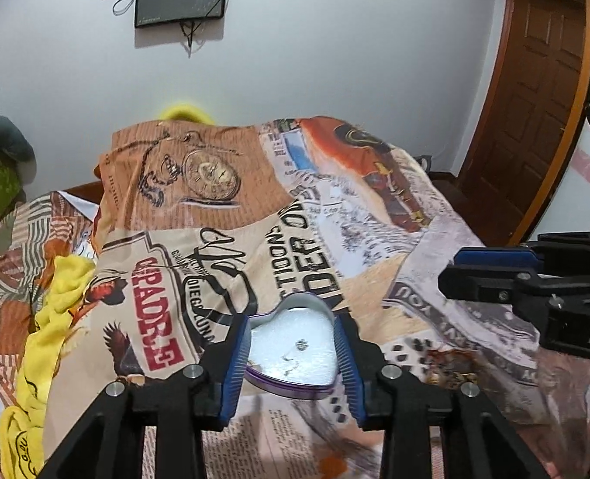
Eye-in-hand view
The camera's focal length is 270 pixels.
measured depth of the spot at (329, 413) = 19.8cm
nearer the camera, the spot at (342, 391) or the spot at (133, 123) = the spot at (342, 391)
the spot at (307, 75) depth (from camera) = 122.2cm
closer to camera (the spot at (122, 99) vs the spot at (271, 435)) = the spot at (271, 435)
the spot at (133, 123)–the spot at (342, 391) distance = 140.6cm
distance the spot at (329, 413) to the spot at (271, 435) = 5.5cm
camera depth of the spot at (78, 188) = 62.3cm
